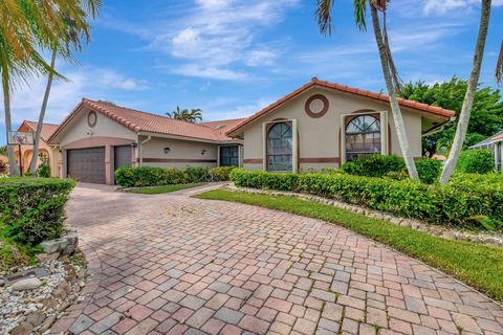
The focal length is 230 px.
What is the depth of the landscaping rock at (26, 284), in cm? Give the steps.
Edges: (11, 286), (41, 282)
Physical span ≈ 35.6 cm
Span in the image = √((41 - 11)² + (286 - 282)²) = 30 px
Distance = focal length · physical span / span in the image = 230 · 35.6 / 30 = 272.9 cm
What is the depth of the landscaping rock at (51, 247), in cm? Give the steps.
Edges: (40, 245), (59, 245)
Physical span ≈ 30.0 cm
Span in the image = 59 - 40 = 19 px
Distance = focal length · physical span / span in the image = 230 · 30.0 / 19 = 363.2 cm
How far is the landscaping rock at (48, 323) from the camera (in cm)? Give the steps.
Edges: (55, 315), (40, 333)
Physical span ≈ 22.6 cm
Span in the image = √((55 - 40)² + (333 - 315)²) = 23 px
Distance = focal length · physical span / span in the image = 230 · 22.6 / 23 = 226.0 cm
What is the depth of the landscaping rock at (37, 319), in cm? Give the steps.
Edges: (44, 313), (33, 326)
Physical span ≈ 16.8 cm
Span in the image = √((44 - 33)² + (326 - 313)²) = 17 px
Distance = focal length · physical span / span in the image = 230 · 16.8 / 17 = 227.3 cm
